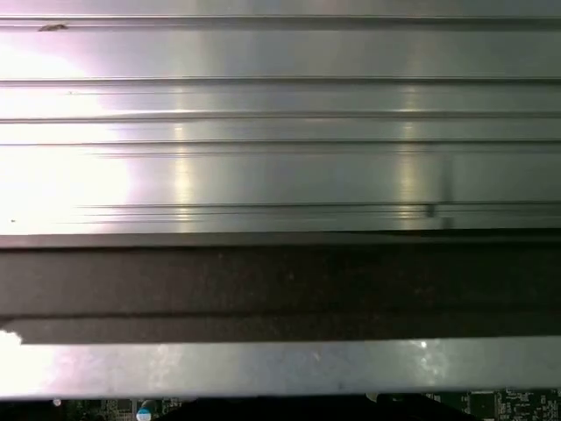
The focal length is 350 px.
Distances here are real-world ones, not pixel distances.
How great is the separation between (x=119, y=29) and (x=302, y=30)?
4.49 inches

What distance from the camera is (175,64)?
21.6 cm

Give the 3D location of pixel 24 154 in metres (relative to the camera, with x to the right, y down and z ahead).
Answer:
(-0.161, -0.038, 0.217)

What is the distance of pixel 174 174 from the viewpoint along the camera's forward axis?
0.728 feet

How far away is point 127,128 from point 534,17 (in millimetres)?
259

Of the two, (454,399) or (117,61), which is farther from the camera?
(117,61)

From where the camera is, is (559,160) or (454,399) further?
(559,160)

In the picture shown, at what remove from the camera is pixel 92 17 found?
0.700 feet

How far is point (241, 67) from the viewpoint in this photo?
217mm

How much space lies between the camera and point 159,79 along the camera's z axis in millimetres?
219

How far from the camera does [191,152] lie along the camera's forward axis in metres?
0.223

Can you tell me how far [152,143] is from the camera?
0.223 meters

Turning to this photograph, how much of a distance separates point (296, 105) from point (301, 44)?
0.123 feet

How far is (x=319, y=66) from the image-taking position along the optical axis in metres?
0.216

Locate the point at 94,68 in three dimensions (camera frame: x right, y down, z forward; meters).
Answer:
(-0.116, -0.092, 0.217)

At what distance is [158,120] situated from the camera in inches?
8.72

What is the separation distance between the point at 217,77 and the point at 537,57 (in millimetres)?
197

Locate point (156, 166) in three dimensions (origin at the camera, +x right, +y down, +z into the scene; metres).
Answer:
(-0.079, -0.032, 0.223)

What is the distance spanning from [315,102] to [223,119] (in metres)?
0.059
